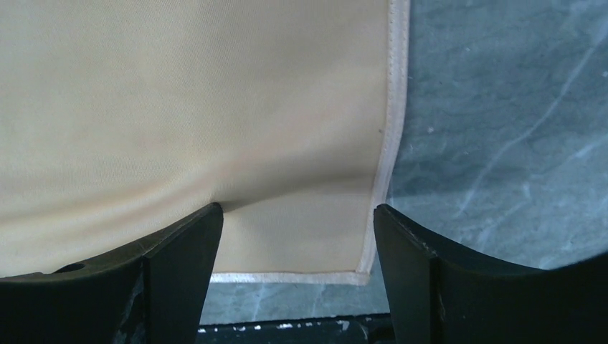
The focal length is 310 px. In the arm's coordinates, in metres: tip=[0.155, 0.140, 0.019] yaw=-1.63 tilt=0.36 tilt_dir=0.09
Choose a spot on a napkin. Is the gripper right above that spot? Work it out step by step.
Napkin: at (179, 93)
Spot straight below the gripper: (300, 194)
Error right in the image ≈ -0.051 m
Error up in the image ≈ 0.052 m
Image right, in the arm's axes = (cos(yaw), sin(yaw)) = (cos(-1.63), sin(-1.63)) = (-0.059, -0.998)
Image up, in the arm's axes = (-sin(yaw), cos(yaw)) = (0.998, -0.059)
Move = error right × image right + error up × image up = -0.051 × (-0.059, -0.998) + 0.052 × (0.998, -0.059) = (0.055, 0.048) m
Target = tip + move = (0.155, 0.140) + (0.055, 0.048) = (0.210, 0.188) m
Length of the move = √(0.055² + 0.048²) = 0.073 m
Lined up (within 0.02 m)? 0.073 ≥ 0.02, so no
